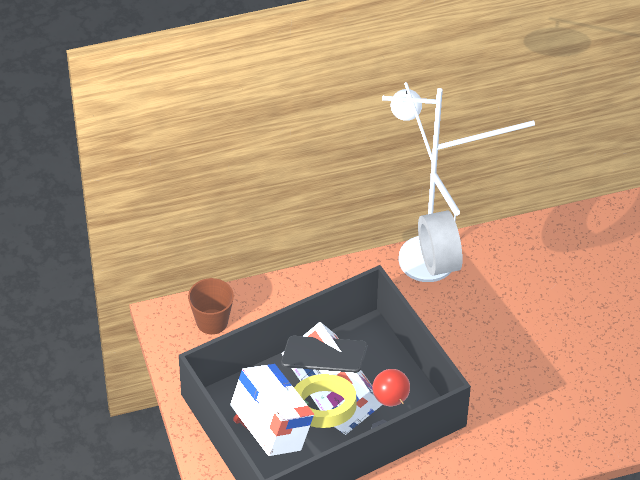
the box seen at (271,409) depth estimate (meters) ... 3.59
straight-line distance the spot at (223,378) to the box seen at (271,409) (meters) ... 0.26
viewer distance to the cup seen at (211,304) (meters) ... 3.91
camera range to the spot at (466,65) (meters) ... 4.25
